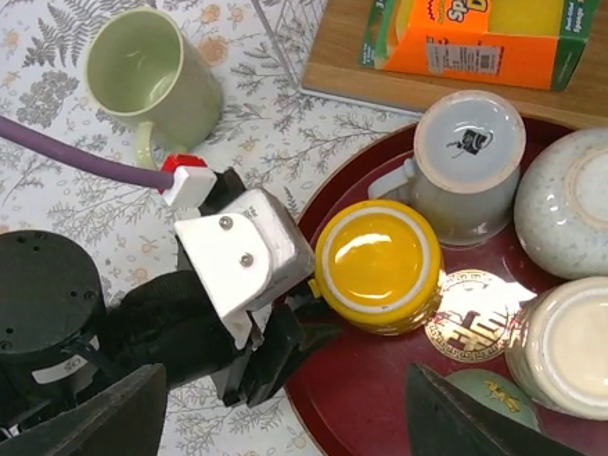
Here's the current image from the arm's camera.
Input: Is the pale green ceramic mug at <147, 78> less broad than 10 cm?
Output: yes
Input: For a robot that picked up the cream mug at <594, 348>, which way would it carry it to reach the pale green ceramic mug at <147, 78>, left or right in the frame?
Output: left
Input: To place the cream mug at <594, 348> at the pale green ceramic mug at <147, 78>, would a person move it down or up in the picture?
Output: up
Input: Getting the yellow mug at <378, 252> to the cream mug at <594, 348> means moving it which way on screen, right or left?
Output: right
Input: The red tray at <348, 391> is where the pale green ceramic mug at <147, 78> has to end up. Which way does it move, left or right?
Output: right
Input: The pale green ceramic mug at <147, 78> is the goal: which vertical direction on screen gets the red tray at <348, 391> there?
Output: up
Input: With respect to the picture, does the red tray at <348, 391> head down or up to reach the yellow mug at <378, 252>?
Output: up
